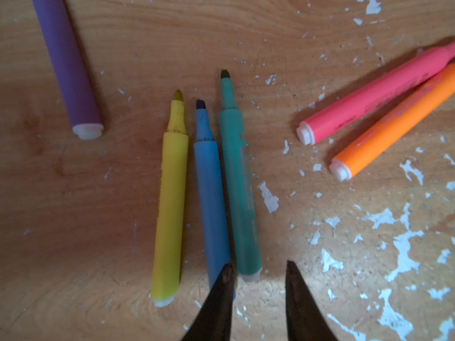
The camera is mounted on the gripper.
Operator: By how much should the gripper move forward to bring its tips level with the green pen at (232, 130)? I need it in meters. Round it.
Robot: Around 0.05 m.
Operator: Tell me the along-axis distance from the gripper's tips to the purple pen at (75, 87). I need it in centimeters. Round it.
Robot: Around 7 cm.
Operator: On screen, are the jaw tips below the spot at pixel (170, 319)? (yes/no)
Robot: No.
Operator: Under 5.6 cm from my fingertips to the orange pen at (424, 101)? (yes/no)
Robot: No.
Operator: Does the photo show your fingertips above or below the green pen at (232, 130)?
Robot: Below.
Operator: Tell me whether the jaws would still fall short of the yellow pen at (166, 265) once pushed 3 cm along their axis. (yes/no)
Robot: No.
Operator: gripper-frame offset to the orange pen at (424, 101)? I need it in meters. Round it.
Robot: 0.10 m right; 0.07 m up; 0.06 m forward.
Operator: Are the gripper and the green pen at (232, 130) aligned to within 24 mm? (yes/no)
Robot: No.
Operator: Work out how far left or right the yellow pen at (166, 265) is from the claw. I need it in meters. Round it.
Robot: 0.05 m left.
